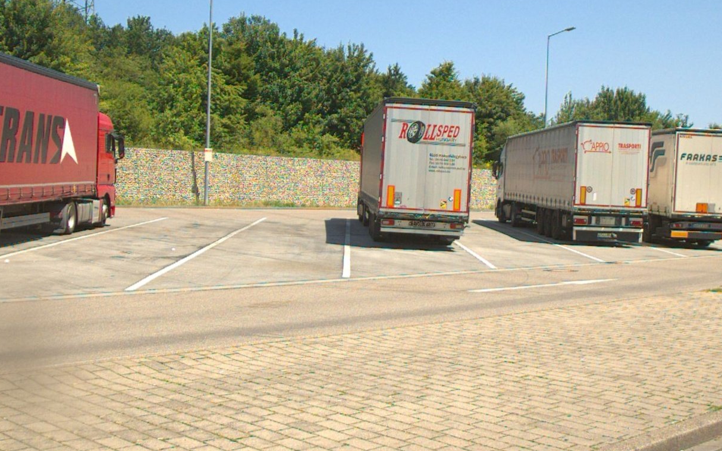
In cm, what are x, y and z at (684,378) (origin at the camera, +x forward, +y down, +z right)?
(799, 121, 269)

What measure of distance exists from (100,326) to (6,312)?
2.06 m

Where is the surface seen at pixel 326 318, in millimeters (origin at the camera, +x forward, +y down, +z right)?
(11954, 1101, -435)

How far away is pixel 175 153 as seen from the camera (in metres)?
47.6

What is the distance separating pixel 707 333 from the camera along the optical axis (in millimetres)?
10576

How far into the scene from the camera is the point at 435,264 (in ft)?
73.8

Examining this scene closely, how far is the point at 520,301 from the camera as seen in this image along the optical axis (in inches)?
562

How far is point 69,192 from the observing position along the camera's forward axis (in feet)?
83.6

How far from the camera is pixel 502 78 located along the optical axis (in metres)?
74.3

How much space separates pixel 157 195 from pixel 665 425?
42.0 m

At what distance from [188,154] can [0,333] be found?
126ft

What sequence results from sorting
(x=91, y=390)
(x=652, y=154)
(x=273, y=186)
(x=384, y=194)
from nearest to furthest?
(x=91, y=390), (x=384, y=194), (x=652, y=154), (x=273, y=186)

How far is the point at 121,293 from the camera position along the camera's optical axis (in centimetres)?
1503

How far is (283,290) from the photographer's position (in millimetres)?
15752

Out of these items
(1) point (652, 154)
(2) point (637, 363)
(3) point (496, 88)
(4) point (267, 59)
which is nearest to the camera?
(2) point (637, 363)

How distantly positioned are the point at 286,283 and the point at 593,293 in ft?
17.9

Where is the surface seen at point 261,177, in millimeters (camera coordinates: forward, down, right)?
(51336, -2470, -5310)

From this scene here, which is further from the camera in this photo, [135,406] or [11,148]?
[11,148]

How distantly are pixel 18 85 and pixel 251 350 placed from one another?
49.4 feet

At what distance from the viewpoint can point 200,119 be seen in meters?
51.6

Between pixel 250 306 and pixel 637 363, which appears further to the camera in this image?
pixel 250 306

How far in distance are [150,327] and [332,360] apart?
3335mm

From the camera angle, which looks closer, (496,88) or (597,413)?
(597,413)
